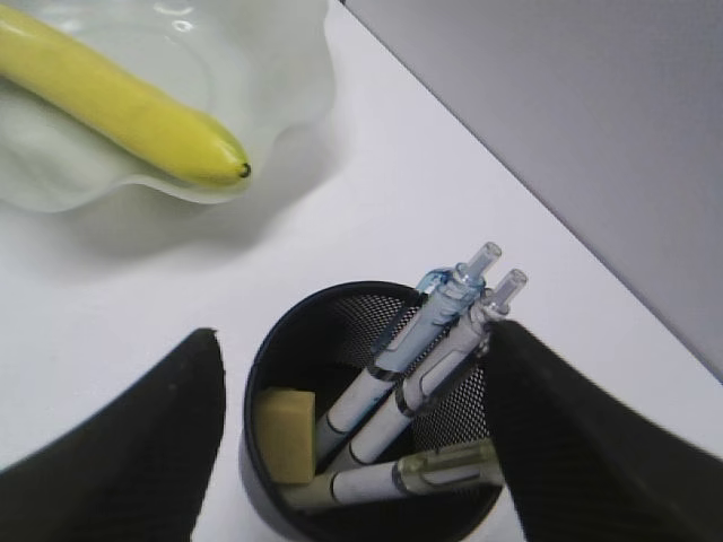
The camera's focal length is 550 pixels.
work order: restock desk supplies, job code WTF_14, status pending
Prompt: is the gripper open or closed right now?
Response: it's open

Prompt: Estimate the extra distance from the camera to the spot at [70, 391] compared with the spot at [598, 491]. Measure in inches.
Response: Roughly 6.2 inches.

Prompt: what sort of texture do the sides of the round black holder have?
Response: they have a fine mesh texture full of tiny holes.

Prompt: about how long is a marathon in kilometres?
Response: about 42.2 km

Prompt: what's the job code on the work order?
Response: WTF_14

Prompt: What's the depth of the spot at [8, 189] in this frame? Measure in inches.
Response: 9.2 inches, roughly.

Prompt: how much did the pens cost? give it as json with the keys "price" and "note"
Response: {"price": null, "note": "can't tell the price from a photo"}

Prompt: camera to the yellowish eraser at pixel [285, 433] longer than camera to the spot at [237, 300]? Write 1 for yes and 0 for no.
Response: 0

